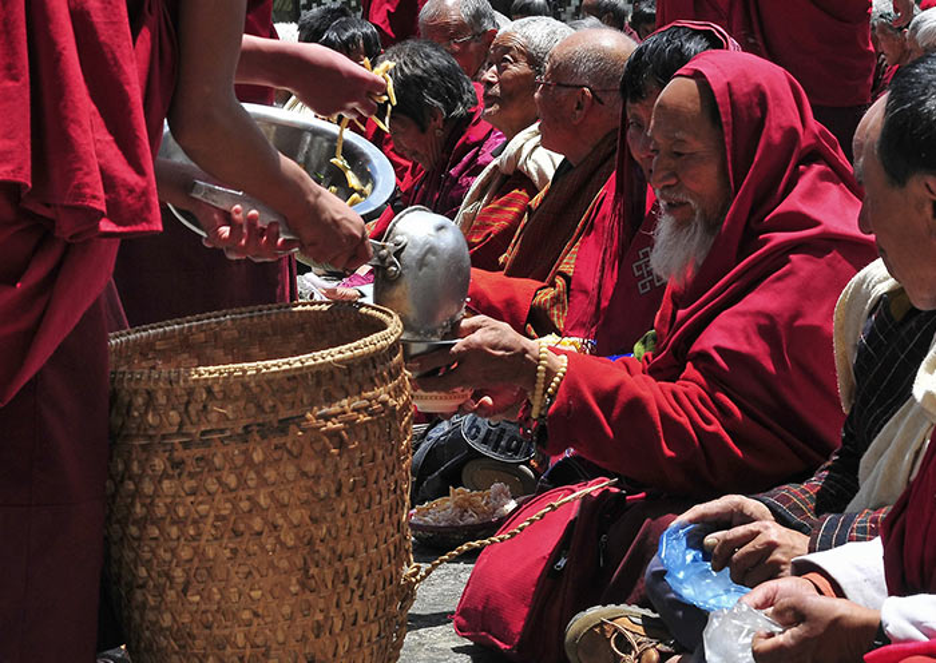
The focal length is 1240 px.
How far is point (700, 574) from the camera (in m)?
2.408
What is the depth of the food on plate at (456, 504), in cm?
382.6
